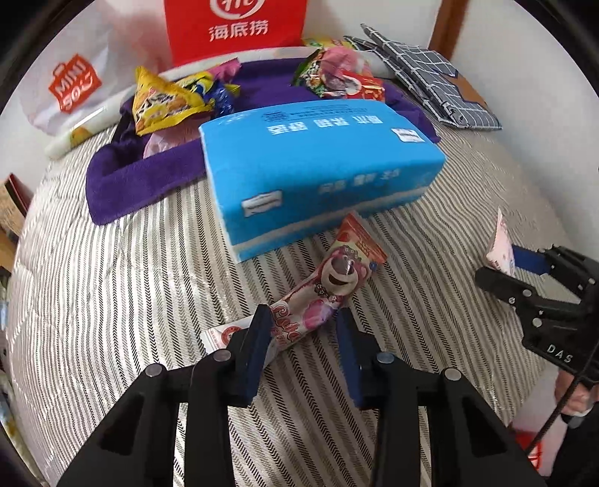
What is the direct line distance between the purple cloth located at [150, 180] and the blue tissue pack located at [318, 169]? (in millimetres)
133 millimeters
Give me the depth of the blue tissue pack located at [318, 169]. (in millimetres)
107 millimeters
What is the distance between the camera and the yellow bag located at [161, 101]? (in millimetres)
125 millimeters
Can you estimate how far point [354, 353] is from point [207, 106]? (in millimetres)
205 millimeters
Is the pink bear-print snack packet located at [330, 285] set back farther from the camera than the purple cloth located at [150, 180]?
no
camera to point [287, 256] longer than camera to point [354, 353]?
yes
